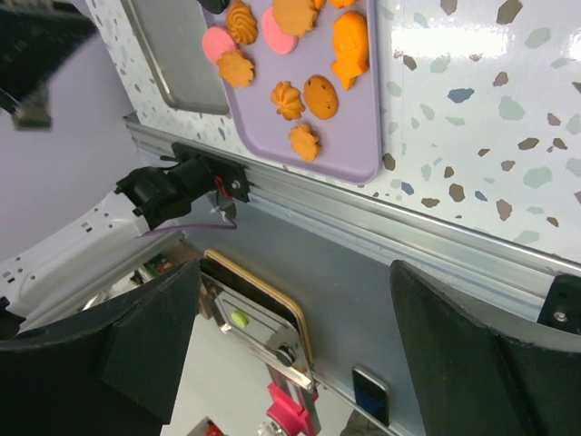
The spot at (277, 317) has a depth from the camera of 0.691 m.
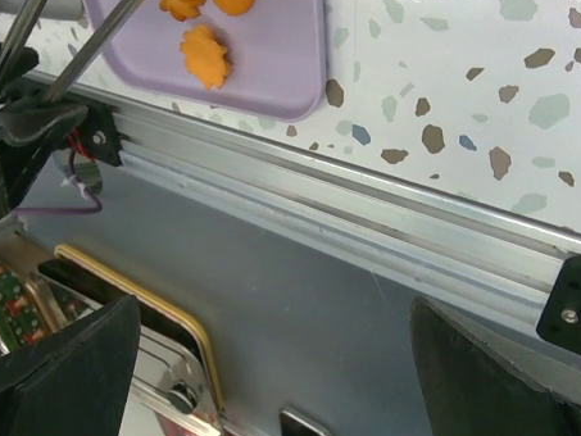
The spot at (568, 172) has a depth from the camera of 0.276 m.
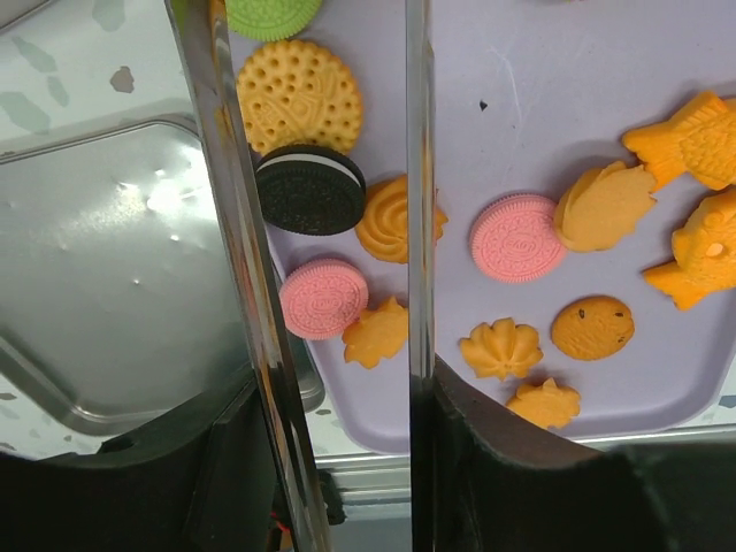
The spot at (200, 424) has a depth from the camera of 0.081 m.
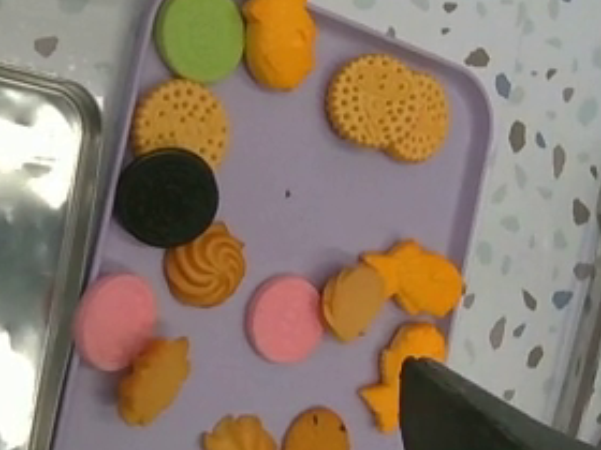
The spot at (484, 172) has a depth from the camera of 0.485 m.
